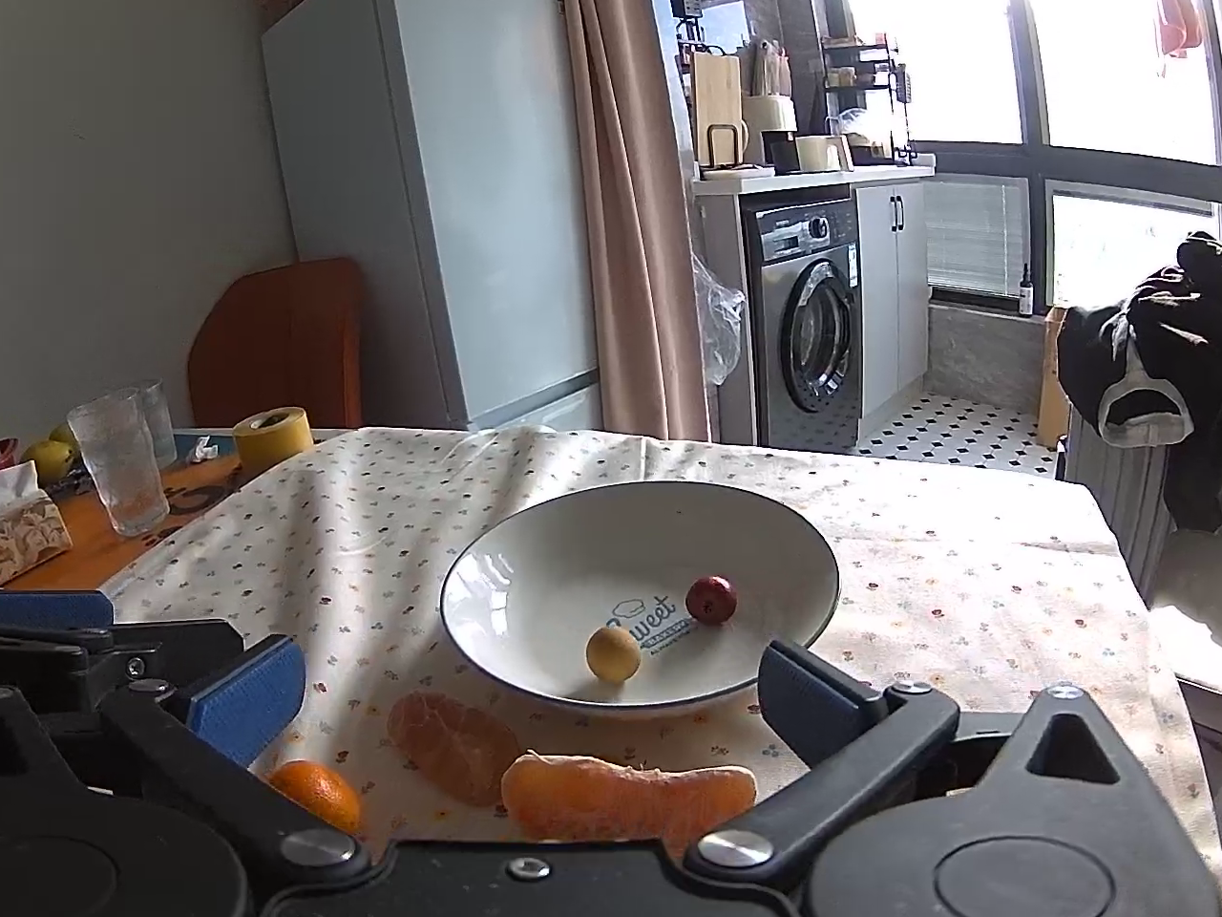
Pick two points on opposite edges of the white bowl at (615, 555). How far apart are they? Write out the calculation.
Real size ≈ 20.0 cm
Edge pixels: (440, 597), (837, 597)
Size in the image = 837 - 440 = 397 px
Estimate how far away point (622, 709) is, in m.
0.272
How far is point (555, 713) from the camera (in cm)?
32.7
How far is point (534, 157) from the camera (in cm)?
118.8
